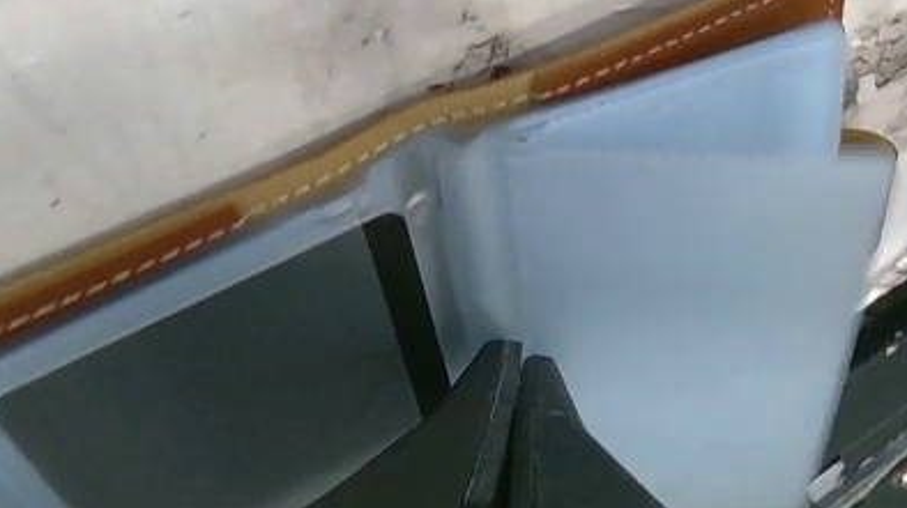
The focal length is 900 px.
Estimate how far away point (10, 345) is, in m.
0.102
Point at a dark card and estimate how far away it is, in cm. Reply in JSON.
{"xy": [203, 368], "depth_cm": 11.6}
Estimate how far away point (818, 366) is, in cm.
17.5
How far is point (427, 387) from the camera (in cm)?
14.3
